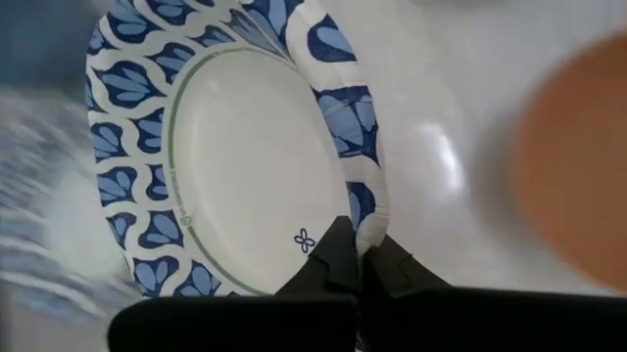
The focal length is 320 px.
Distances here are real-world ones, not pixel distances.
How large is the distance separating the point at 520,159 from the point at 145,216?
0.904 feet

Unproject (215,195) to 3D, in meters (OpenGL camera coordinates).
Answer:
(-0.054, -0.010, -0.174)

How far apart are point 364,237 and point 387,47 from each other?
0.256 metres

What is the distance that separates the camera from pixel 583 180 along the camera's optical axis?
0.763 ft

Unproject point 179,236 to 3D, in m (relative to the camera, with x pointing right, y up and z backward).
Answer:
(-0.073, -0.032, -0.173)

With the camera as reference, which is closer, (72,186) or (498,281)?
(498,281)

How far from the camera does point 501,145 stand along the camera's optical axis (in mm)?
262

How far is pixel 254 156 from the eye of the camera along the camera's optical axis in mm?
158

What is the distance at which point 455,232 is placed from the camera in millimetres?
264

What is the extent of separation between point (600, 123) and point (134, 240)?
321mm

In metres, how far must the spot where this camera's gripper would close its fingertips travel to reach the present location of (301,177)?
0.044

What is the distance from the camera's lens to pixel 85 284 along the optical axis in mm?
339

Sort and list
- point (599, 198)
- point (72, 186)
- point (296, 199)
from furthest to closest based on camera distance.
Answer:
1. point (72, 186)
2. point (599, 198)
3. point (296, 199)

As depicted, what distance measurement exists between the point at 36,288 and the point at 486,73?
522 mm

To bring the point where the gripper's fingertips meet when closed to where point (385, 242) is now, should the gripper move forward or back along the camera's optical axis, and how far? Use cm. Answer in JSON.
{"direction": "back", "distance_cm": 2.6}

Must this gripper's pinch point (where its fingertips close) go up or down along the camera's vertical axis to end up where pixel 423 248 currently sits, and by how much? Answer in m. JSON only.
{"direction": "down", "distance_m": 0.042}

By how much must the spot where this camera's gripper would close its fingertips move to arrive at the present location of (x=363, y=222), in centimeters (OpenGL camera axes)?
(0.3, 0.6, 2.4)

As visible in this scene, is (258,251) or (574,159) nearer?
(258,251)

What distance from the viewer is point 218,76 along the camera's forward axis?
0.157m

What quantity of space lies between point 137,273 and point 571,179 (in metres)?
0.299

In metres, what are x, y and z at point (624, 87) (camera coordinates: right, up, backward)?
(0.214, 0.062, -0.216)

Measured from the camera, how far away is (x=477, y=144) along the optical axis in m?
0.267

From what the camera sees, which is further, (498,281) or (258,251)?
(498,281)

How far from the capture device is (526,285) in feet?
0.813

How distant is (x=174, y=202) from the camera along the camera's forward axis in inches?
6.92

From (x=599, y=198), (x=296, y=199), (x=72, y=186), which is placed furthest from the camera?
(x=72, y=186)

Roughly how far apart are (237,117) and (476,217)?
0.211m
